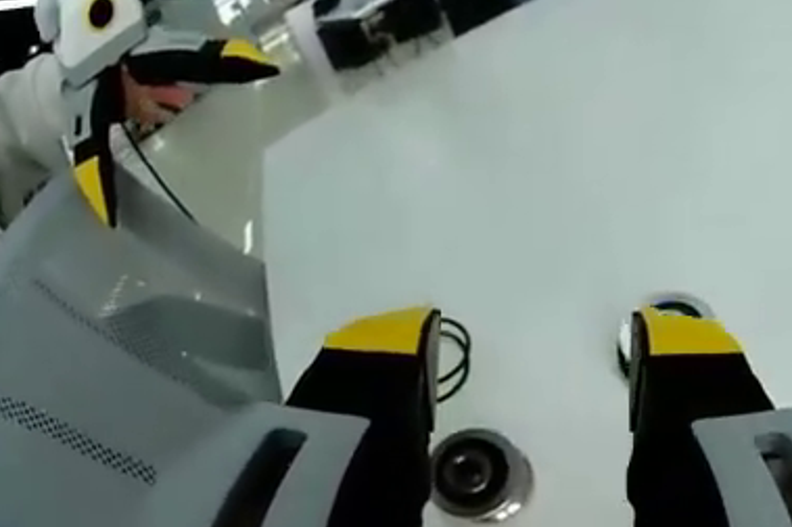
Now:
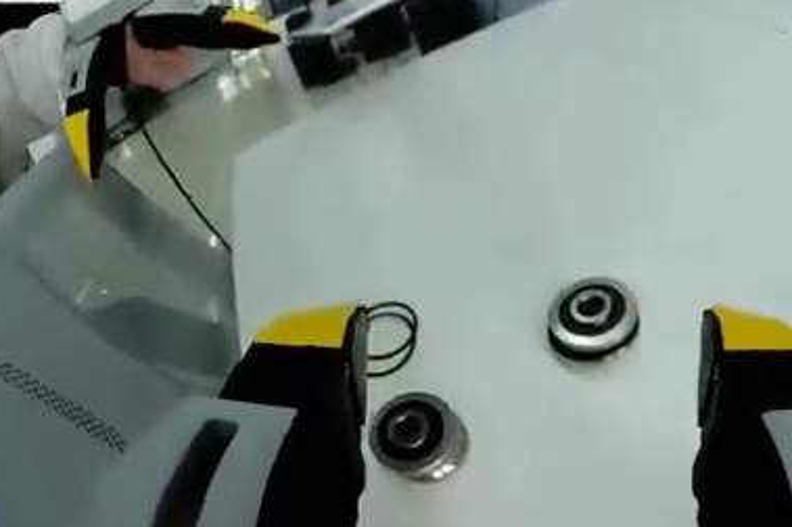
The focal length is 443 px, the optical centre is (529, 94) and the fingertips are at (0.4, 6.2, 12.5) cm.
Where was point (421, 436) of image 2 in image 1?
[482, 479]
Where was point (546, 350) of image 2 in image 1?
[616, 373]
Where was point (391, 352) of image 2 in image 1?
[446, 375]
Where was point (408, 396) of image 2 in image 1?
[467, 433]
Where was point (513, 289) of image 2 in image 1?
[572, 302]
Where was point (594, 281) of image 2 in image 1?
[664, 297]
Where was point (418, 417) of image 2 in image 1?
[479, 458]
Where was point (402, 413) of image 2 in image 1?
[461, 452]
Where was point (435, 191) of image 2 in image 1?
[478, 187]
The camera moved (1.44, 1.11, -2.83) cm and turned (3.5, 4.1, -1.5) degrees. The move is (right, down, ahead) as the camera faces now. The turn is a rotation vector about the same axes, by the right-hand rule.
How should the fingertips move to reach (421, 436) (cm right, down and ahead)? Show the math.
In image 1: (482, 479)
Lens distortion: too large to triangulate
Depth by eye ≈ 13.7 cm
Right of the camera ≈ -4.4 cm
Down from the camera ≈ 13.9 cm
From the fingertips = (right, down, depth) - fingertips = (-4.4, 13.9, 13.7) - (0.4, 6.2, 12.5) = (-4.8, 7.7, 1.2) cm
Is that point where the fingertips would close? no
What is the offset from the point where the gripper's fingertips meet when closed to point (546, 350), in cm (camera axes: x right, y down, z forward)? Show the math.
In image 1: (616, 373)
Lens distortion: too large to triangulate
Depth by eye ≈ 18.9 cm
Right of the camera ≈ 0.8 cm
Down from the camera ≈ 12.3 cm
From the fingertips = (right, down, depth) - fingertips = (0.8, 12.3, 18.9) - (0.4, 6.2, 12.5) = (0.4, 6.1, 6.4) cm
Is that point where the fingertips would close? no
